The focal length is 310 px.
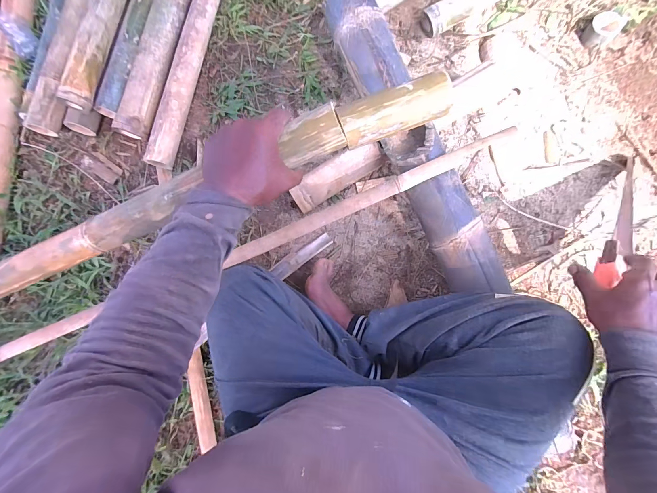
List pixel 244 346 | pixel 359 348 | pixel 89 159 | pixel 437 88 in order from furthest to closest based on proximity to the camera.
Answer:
pixel 89 159 > pixel 359 348 > pixel 244 346 > pixel 437 88

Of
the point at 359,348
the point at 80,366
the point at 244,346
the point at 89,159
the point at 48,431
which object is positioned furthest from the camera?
the point at 89,159

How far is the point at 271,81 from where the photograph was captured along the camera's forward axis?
2.490 ft

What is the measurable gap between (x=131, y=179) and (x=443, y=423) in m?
0.841

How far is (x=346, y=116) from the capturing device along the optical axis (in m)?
0.358

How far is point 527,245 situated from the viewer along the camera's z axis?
26.52 inches

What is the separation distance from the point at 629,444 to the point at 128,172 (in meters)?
1.003

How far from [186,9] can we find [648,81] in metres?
1.105

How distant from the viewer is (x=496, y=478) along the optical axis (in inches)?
15.73

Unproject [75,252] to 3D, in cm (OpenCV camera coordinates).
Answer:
(-35.2, 0.9, 42.7)

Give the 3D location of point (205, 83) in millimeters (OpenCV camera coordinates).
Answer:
(-310, -412, 778)

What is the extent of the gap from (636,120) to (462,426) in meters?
0.795

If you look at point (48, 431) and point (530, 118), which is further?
point (530, 118)

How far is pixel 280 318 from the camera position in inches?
20.03

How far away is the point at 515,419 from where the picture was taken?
1.313 feet

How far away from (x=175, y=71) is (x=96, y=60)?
0.169 m

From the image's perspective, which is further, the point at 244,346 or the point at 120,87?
the point at 120,87

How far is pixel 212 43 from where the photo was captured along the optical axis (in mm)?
788

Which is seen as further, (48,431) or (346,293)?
(346,293)

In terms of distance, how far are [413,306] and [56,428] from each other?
500mm

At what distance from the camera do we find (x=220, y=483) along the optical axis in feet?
0.624

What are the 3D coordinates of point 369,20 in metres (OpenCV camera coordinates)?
(0.073, -0.398, 0.543)

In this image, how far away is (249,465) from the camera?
0.206 m
